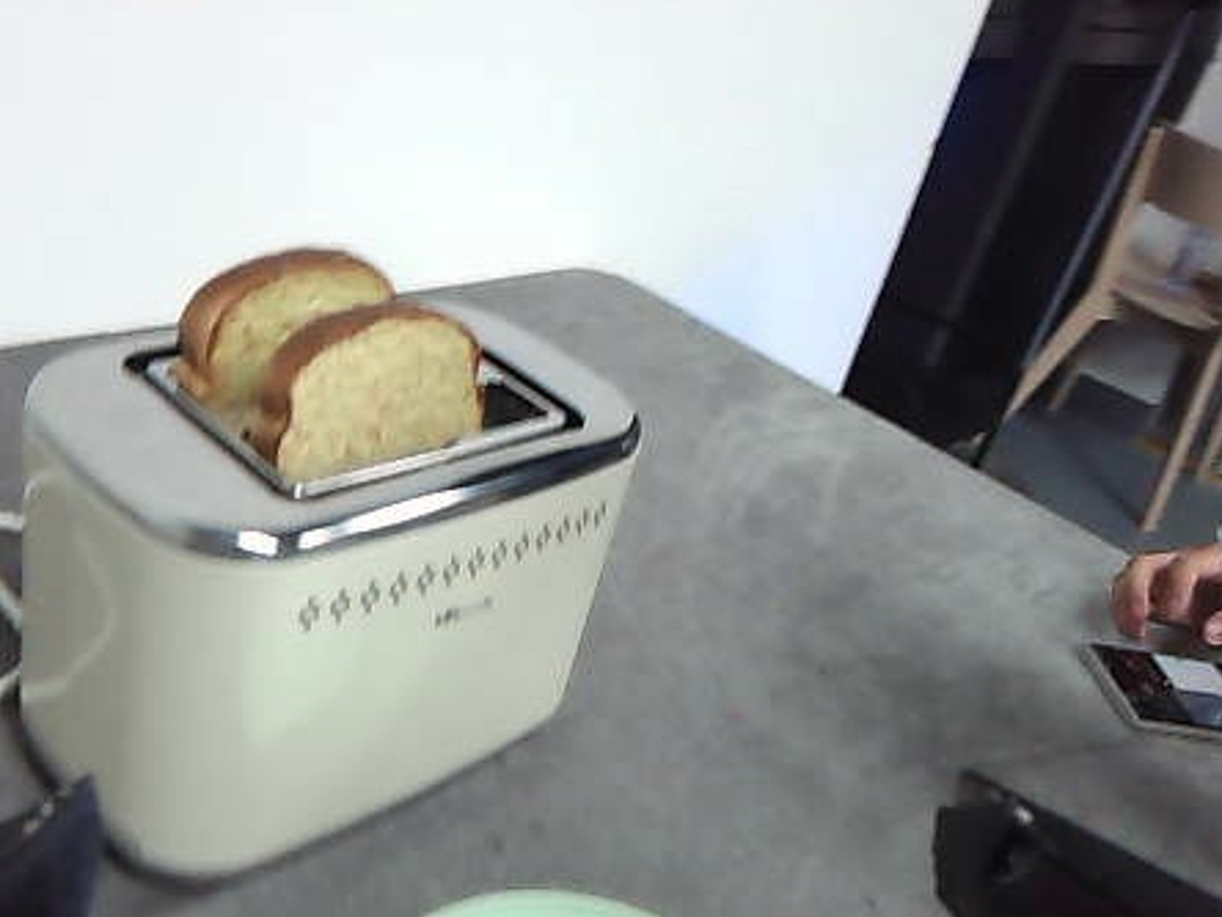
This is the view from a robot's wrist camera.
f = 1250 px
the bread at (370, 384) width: 6.0 cm
